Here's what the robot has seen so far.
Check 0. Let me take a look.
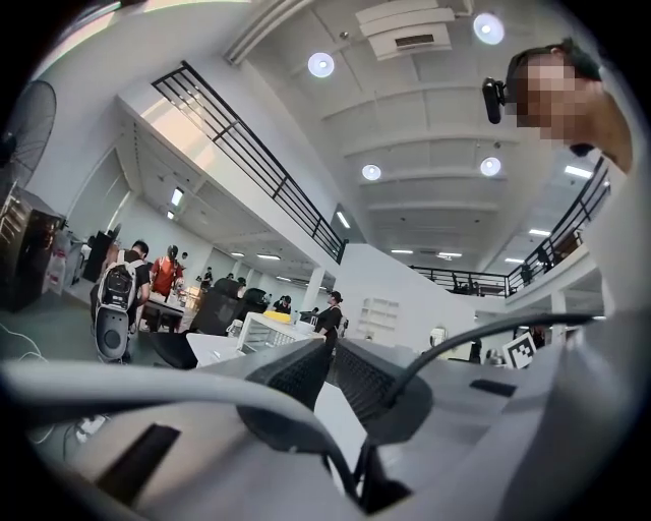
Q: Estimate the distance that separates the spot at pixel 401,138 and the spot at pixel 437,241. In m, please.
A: 5.17
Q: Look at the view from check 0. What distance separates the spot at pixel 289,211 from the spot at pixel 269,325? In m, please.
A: 3.25
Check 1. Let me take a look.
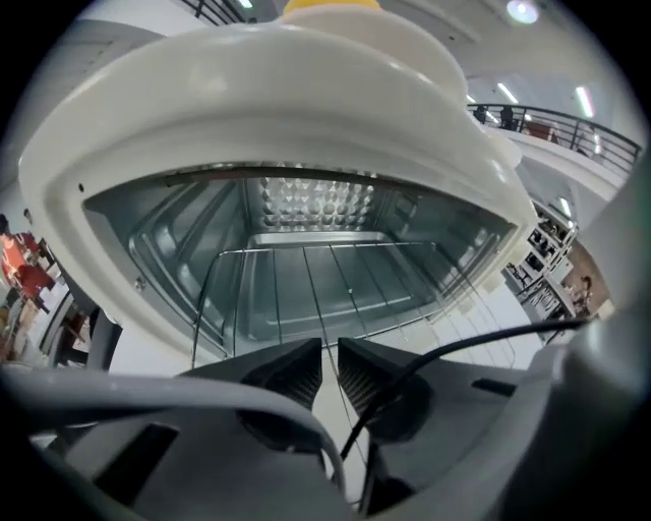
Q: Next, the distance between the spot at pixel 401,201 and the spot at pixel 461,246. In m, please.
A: 0.16
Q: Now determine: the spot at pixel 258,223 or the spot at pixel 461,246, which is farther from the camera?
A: spot at pixel 258,223
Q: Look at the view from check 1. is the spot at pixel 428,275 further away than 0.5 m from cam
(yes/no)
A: no
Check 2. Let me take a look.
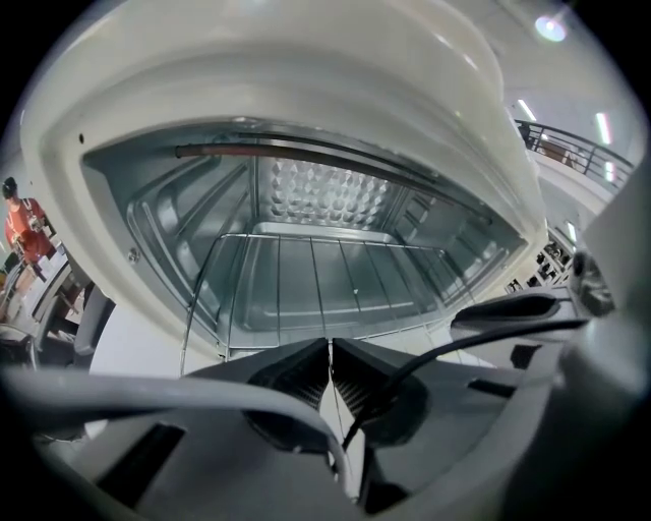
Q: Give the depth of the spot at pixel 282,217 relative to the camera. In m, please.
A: 0.30
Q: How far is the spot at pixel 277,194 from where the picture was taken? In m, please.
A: 0.27
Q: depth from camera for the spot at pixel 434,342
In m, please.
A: 0.25
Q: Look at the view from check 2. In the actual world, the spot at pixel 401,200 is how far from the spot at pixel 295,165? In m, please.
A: 0.24
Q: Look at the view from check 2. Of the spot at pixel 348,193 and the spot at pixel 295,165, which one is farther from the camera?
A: spot at pixel 348,193
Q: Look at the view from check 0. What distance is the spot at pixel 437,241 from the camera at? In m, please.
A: 6.70
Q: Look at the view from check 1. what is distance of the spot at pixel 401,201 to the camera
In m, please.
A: 0.30
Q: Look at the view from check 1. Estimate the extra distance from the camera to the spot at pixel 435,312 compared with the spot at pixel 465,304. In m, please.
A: 0.04
